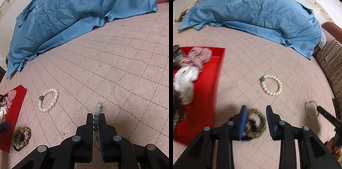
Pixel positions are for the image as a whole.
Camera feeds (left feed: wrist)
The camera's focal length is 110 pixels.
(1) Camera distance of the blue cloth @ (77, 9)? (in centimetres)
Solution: 39.7 centimetres from the camera.
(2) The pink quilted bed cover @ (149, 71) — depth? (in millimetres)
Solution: I'd estimate 168 millimetres.
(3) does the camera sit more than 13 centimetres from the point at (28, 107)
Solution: Yep
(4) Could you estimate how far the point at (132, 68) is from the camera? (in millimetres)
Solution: The depth is 193 millimetres.
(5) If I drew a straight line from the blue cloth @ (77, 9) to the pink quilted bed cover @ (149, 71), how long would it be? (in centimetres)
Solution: Somewhere around 40.8 centimetres.
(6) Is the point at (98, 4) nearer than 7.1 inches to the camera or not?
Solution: Nope
